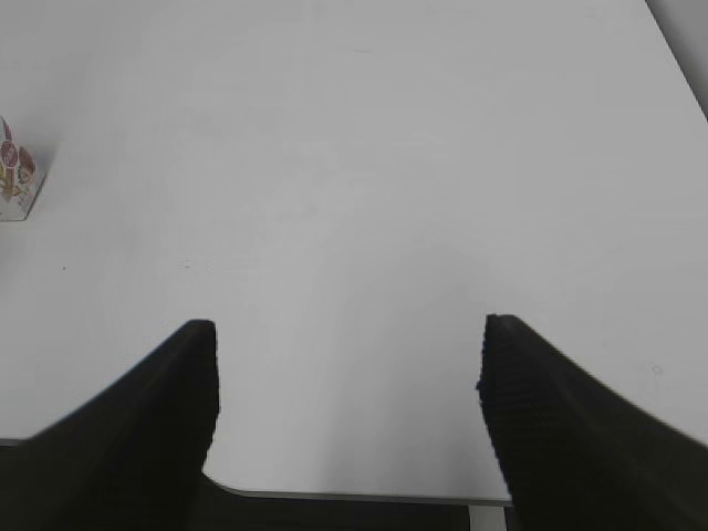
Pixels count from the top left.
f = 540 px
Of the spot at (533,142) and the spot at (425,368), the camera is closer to the spot at (425,368).
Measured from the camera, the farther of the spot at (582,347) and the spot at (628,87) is the spot at (628,87).
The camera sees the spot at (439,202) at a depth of 43.5 cm.
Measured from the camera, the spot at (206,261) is 40.3 cm away.
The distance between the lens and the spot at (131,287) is 39.0 cm.
